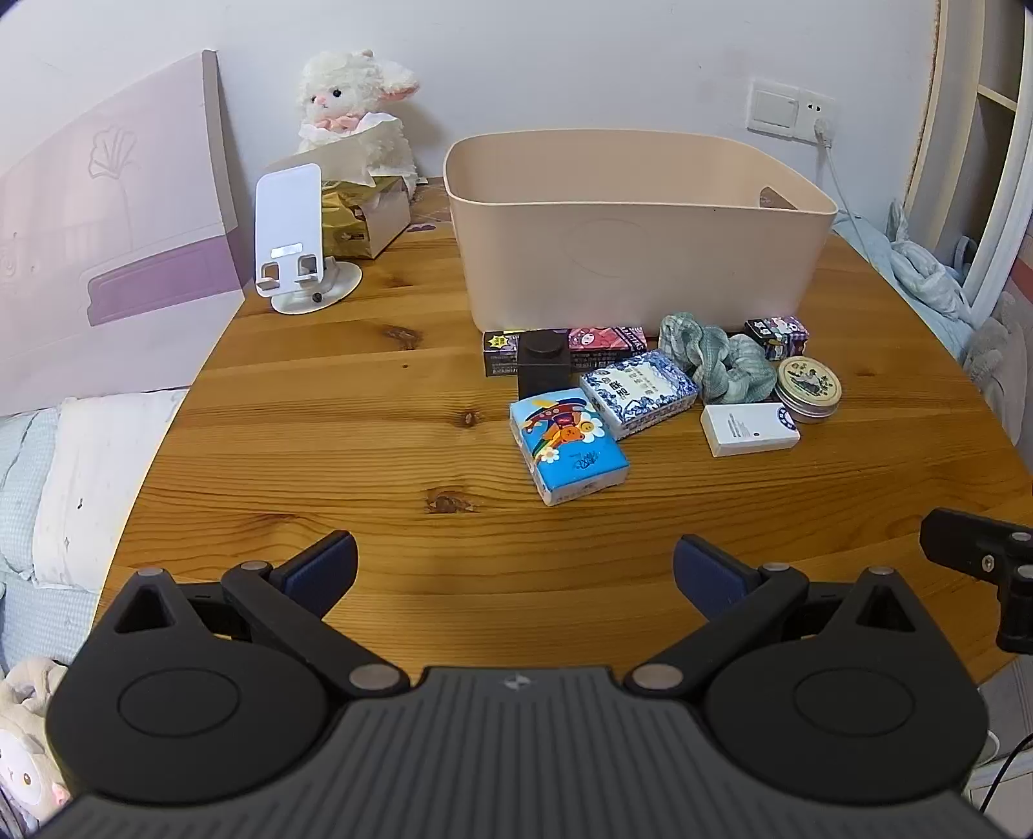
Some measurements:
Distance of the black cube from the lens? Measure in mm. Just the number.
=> 289
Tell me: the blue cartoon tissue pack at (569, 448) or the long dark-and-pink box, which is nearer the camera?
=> blue cartoon tissue pack
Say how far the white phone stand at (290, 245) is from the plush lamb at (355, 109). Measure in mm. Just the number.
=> 247
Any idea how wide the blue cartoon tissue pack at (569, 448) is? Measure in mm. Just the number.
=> 52
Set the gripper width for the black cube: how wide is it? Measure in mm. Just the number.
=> 33
